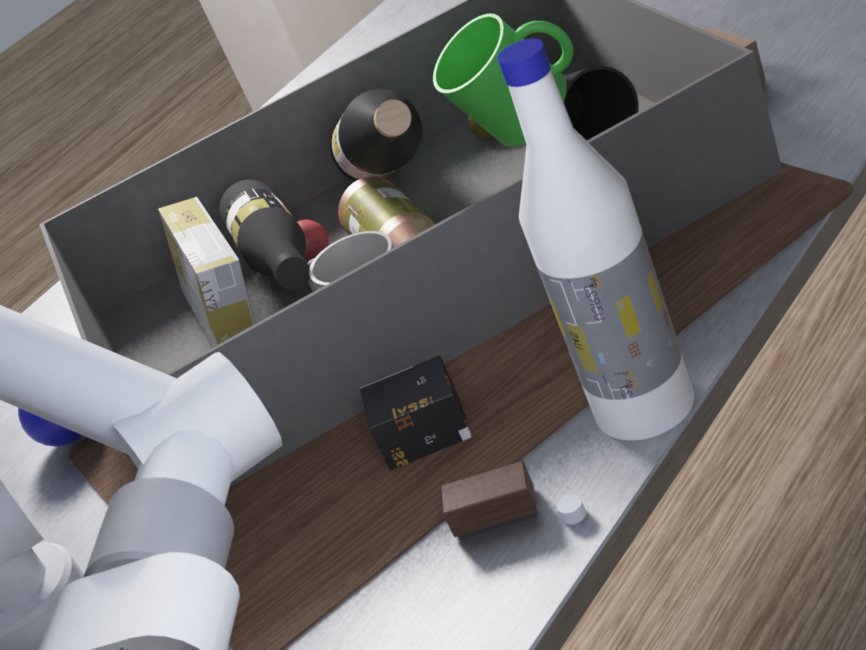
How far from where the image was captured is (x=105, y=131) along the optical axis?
4.559 metres

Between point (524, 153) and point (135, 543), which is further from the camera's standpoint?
point (524, 153)

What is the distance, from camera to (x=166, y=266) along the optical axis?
1424 millimetres

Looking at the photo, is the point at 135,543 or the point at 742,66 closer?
the point at 135,543

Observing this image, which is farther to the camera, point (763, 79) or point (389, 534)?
point (763, 79)

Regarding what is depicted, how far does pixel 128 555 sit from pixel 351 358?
1.289ft

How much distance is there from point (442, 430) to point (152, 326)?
0.443m

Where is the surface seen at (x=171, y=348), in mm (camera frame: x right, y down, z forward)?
(-255, 23, 1304)

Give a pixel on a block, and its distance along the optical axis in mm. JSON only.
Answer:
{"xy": [488, 499], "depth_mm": 935}

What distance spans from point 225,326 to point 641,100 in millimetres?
486

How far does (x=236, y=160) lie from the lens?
1.403 m

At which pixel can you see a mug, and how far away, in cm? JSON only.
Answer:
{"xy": [490, 83], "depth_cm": 119.3}

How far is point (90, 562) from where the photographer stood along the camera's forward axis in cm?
73.5

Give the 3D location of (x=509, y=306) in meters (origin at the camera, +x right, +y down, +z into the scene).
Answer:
(0.065, -0.016, 1.127)

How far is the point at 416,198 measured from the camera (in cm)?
136.7

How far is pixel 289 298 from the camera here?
1299mm

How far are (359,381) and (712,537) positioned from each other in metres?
1.196

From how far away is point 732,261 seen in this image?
109.8 cm

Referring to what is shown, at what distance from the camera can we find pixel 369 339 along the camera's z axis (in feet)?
3.570
